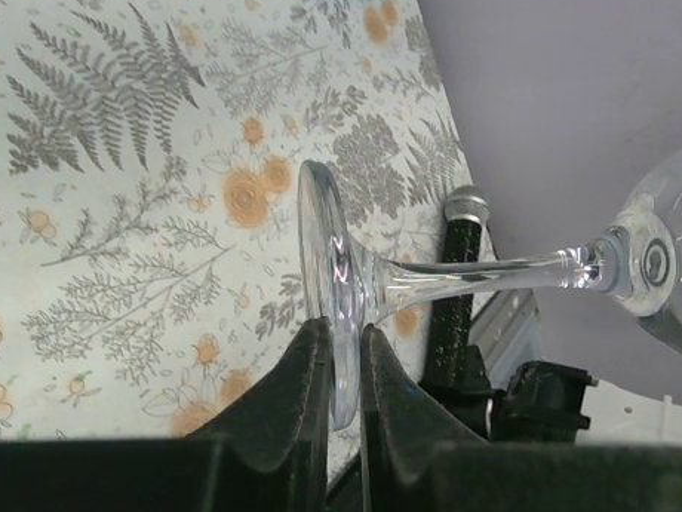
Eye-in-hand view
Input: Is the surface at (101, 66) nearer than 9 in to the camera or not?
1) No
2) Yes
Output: 1)
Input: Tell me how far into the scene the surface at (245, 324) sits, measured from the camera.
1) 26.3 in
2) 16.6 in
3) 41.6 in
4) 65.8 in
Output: 2)
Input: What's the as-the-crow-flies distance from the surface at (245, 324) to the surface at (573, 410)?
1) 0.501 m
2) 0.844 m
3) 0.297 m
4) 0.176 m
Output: 3)
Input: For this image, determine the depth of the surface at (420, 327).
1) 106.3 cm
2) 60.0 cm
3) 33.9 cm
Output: 2)
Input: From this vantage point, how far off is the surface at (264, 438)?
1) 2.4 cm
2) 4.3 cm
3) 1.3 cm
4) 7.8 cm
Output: 4)
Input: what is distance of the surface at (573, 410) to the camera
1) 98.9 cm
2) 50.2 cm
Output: 2)
